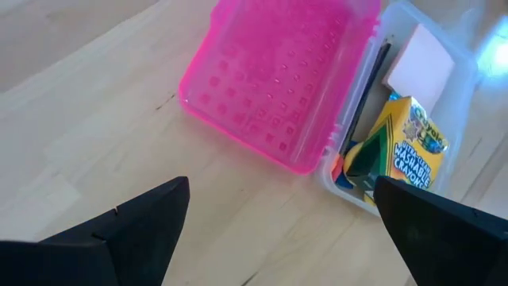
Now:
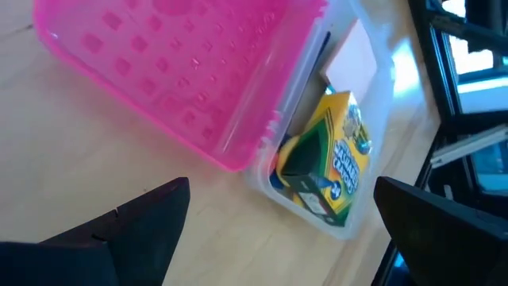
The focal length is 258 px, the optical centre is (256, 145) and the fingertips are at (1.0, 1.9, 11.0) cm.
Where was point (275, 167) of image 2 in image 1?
[341, 170]
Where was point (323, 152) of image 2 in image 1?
[383, 154]
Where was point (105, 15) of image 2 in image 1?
[210, 79]
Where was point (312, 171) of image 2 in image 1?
[371, 172]
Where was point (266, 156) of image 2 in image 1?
[329, 162]
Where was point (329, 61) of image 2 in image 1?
[390, 70]
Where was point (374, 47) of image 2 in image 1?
[443, 45]
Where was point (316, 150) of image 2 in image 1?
[376, 153]
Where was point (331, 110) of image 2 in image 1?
[392, 116]
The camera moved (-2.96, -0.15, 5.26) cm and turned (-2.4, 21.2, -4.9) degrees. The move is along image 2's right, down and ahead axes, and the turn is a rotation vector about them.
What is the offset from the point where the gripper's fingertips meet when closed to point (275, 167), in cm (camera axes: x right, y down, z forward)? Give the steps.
Same point in image 1: (341, 170)
Lens distortion: small
Corrected for the turn = (341, 170) rotated by (2.4, -21.2, 4.9) degrees = (241, 161)
Parallax in x = 241 - 275 = -34 px
Pixels from centre = 241 - 256 = -15 px
Depth = (focal length * move right - pixels from centre * move ahead) / parallax = (258 * (-2.96) - (-15) * 5.26) / (-34) = (-763.68 - (-78.9)) / (-34) = -684.78 / (-34) = 20.1 cm
Right of the camera = (x - centre x) * depth / focal length = (275 - 256) * 20.1 / 258 = 1.5 cm
Down from the camera = (y - centre y) * depth / focal length = (167 - 145) * 20.1 / 258 = 1.7 cm
Offset = (right, down, depth) - fingertips = (1.5, 1.7, 20.1) - (1.0, 1.9, 11.0) = (0.5, -0.2, 9.1) cm
If I closed now, would that point be between the fingertips? no
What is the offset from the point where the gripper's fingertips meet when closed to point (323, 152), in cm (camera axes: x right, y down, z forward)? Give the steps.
Same point in image 1: (383, 154)
Lens distortion: small
Corrected for the turn = (383, 154) rotated by (2.4, -21.2, 4.9) degrees = (278, 149)
Parallax in x = 278 - 323 = -45 px
Pixels from centre = 278 - 256 = 22 px
Depth = (focal length * move right - pixels from centre * move ahead) / parallax = (258 * (-2.96) - 22 * 5.26) / (-45) = (-763.68 - 115.72) / (-45) = -879.4 / (-45) = 19.5 cm
Right of the camera = (x - centre x) * depth / focal length = (323 - 256) * 19.5 / 258 = 5.1 cm
Down from the camera = (y - centre y) * depth / focal length = (152 - 145) * 19.5 / 258 = 0.5 cm
Offset = (right, down, depth) - fingertips = (5.1, 0.5, 19.5) - (1.0, 1.9, 11.0) = (4.1, -1.4, 8.5) cm
If I closed now, would that point be between the fingertips? no
